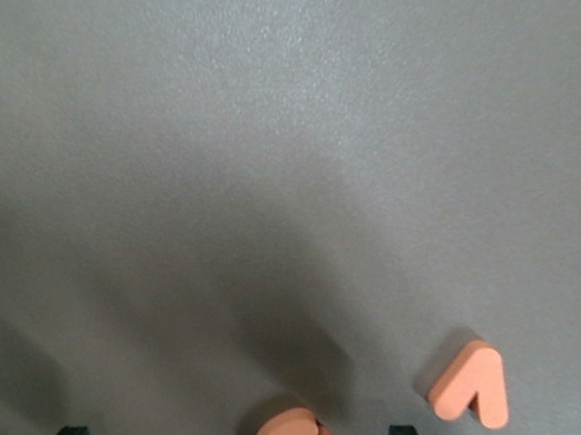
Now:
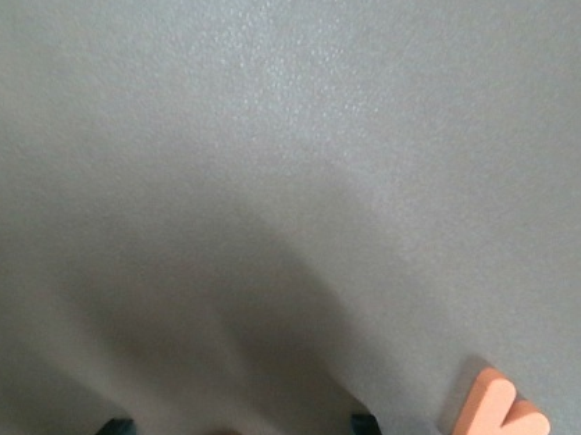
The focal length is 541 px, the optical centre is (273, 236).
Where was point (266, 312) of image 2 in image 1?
[322, 284]
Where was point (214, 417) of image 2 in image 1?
[273, 382]
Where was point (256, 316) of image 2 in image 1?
[313, 288]
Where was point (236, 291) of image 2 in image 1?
[295, 264]
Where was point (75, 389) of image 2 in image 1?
[145, 355]
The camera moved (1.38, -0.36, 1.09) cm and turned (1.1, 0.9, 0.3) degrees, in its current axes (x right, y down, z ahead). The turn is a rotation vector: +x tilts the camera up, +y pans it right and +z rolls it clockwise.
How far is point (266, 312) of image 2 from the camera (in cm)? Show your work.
Same point in image 1: (322, 284)
Lens distortion: small
Corrected for the turn = (322, 284) rotated by (-1.1, -0.9, -0.3) degrees = (314, 294)
Shift in x = 314 - 266 = 48 px
Pixels from centre = 314 - 273 = 41 px
Depth = (focal length * move right - pixels from centre * move ahead) / shift = (541 * 1.38 - 41 * 1.09) / 48 = (746.58 - 44.69) / 48 = 701.89 / 48 = 14.6 cm
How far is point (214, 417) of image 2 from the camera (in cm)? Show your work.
Same point in image 1: (273, 382)
Lens distortion: small
Corrected for the turn = (273, 382) rotated by (-1.1, -0.9, -0.3) degrees = (265, 393)
Shift in x = 265 - 214 = 51 px
Pixels from centre = 265 - 273 = -8 px
Depth = (focal length * move right - pixels from centre * move ahead) / shift = (541 * 1.38 - (-8) * 1.09) / 51 = (746.58 - (-8.72)) / 51 = 755.3 / 51 = 14.8 cm
